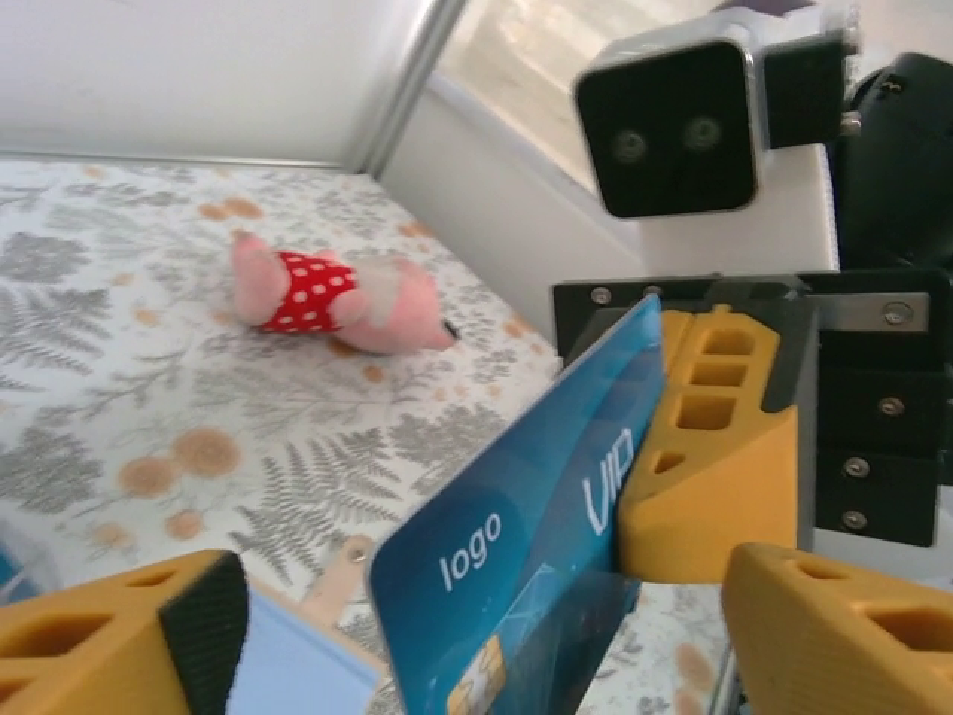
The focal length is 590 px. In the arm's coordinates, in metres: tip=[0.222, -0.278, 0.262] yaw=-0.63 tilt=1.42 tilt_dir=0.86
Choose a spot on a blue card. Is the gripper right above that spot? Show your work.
Blue card: pixel (521, 522)
Where the gripper would land: (482, 576)
Offset right in the picture ≈ -0.006 m, after correcting for the viewing angle (in raw pixels, the point is right of the landing spot)
Offset up in the picture ≈ -0.006 m, after correcting for the viewing angle (in raw pixels, the point is above the landing spot)
Picture right, in the arm's axes = (cos(yaw), sin(yaw)) = (cos(-0.63), sin(-0.63)) = (0.808, -0.589)
Picture up, in the arm's axes = (-sin(yaw), cos(yaw)) = (0.589, 0.808)
Move = offset right × picture right + offset up × picture up = -0.006 × (0.808, -0.589) + (-0.006) × (0.589, 0.808) = (-0.008, -0.001) m
Goal = tip + move = (0.222, -0.278) + (-0.008, -0.001) = (0.214, -0.279) m
Distance to move = √((-0.008)² + (-0.001)²) = 0.008 m
Lined up (within 0.02 m)? 0.008 < 0.02, so yes
